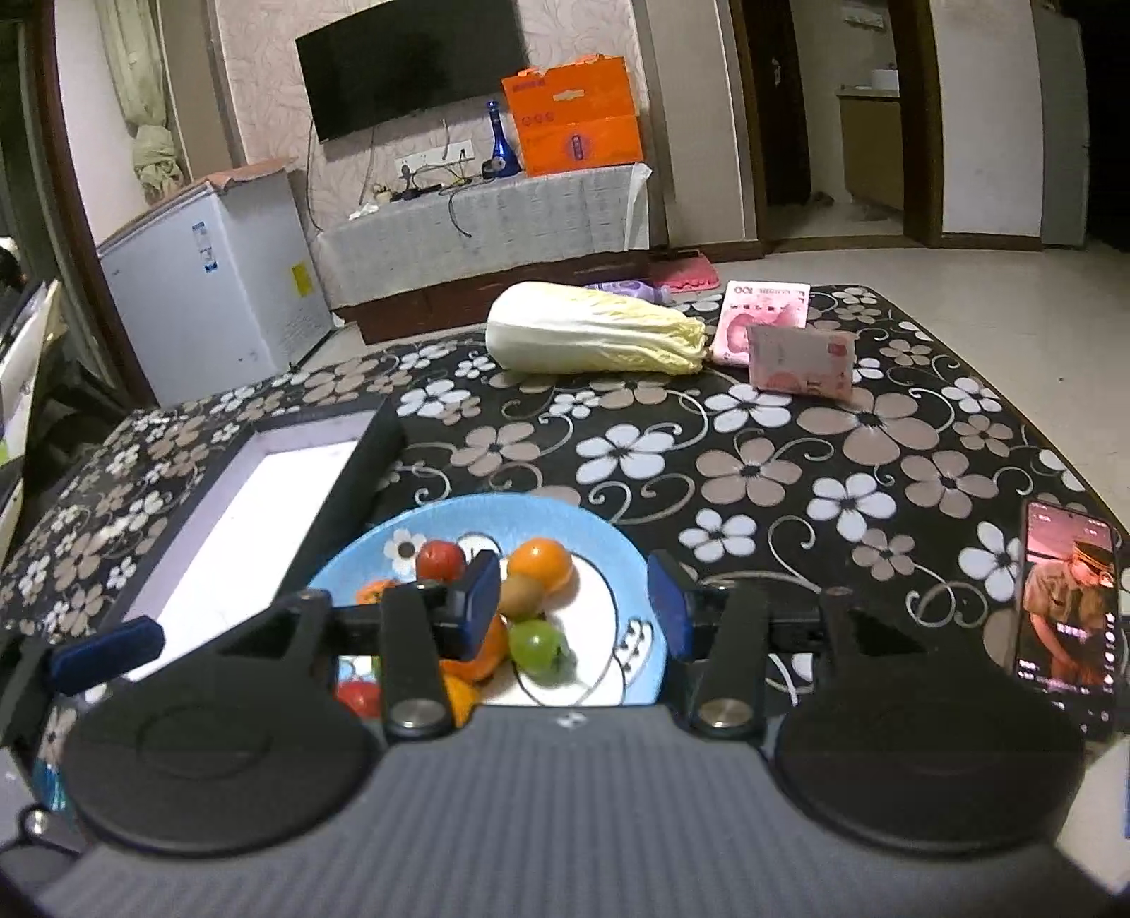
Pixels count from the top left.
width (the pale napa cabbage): 7 centimeters
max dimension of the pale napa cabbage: 20 centimeters
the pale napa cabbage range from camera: 46 centimeters
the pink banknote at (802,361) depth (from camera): 38 centimeters
